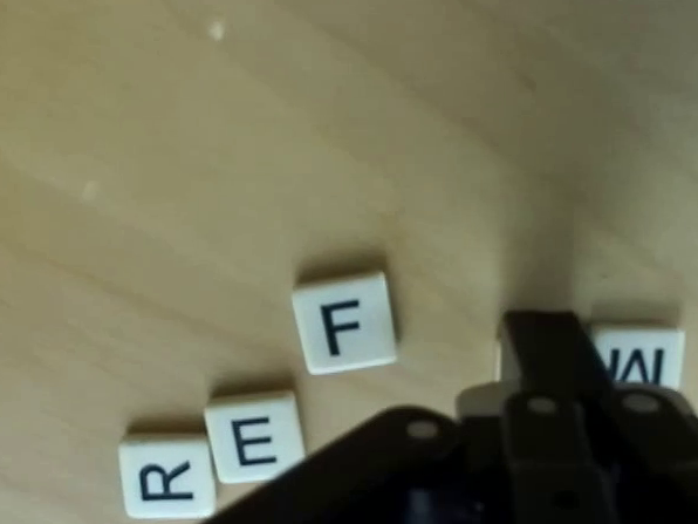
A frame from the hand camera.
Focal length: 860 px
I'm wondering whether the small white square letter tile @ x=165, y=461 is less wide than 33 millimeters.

yep

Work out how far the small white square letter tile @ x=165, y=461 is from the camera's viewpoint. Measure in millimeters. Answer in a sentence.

The small white square letter tile @ x=165, y=461 is at a depth of 182 millimeters.

